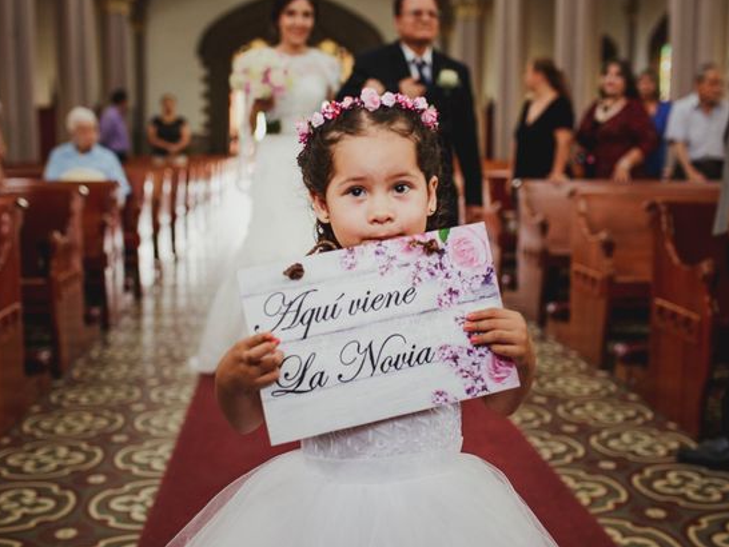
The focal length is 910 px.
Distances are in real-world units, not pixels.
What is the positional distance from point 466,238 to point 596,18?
11873 millimetres

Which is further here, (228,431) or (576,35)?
(576,35)

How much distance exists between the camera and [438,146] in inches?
68.6

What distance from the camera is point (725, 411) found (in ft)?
11.0

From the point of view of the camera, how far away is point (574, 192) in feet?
18.1

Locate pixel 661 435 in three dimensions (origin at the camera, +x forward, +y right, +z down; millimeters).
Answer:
(3941, 1288, 704)

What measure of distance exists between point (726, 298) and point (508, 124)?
40.8ft

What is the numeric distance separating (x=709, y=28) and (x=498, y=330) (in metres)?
8.69

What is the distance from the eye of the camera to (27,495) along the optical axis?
129 inches

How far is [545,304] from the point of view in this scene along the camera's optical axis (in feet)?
21.1

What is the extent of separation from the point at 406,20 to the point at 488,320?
2606 millimetres

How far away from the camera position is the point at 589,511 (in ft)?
9.94

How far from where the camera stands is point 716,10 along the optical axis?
9.14m

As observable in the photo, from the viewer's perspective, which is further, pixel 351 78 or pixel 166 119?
pixel 166 119

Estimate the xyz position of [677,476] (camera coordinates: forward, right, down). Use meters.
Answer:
(3.43, 1.18, 0.77)

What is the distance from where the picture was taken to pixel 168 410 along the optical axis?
4.33 m

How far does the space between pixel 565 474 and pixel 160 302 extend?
4.70m

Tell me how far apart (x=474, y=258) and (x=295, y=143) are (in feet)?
10.3

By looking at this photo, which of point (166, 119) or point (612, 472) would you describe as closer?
point (612, 472)

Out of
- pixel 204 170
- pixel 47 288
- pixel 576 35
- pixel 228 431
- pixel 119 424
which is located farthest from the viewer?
pixel 204 170

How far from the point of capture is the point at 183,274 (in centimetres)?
912

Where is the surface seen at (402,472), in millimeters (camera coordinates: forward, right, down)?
(1590, 66, 348)

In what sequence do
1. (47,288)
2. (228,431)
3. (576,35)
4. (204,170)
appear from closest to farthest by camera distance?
(228,431), (47,288), (576,35), (204,170)
